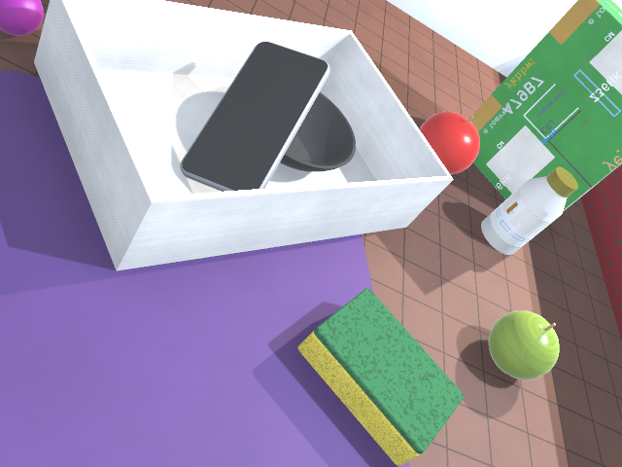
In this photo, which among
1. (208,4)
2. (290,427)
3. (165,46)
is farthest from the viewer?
(208,4)

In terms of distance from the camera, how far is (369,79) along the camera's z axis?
626mm

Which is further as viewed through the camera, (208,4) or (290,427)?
(208,4)

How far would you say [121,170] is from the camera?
0.398 meters

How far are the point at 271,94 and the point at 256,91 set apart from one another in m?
0.014

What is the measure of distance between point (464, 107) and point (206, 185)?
48.2cm

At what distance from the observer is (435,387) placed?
0.459 meters

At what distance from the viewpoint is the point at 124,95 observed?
523 mm

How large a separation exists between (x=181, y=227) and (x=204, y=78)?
230mm

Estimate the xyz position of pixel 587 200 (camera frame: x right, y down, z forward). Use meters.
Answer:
(0.397, -0.047, 0.877)

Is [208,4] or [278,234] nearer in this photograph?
[278,234]

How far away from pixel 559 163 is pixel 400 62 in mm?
261

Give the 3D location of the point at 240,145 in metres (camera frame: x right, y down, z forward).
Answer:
(-0.057, -0.071, 0.502)

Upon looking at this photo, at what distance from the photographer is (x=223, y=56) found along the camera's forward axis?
1.915 feet

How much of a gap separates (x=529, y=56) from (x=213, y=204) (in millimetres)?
453

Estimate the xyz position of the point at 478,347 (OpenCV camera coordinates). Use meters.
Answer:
(0.153, 0.104, 0.561)

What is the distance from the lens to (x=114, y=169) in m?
0.407

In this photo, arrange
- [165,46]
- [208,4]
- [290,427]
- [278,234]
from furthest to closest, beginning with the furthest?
[208,4], [165,46], [278,234], [290,427]

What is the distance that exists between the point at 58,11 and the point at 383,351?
340 mm

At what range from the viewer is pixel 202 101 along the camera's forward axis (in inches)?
22.42

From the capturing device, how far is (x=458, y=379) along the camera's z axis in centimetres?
52.2

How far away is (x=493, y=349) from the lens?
0.541 m
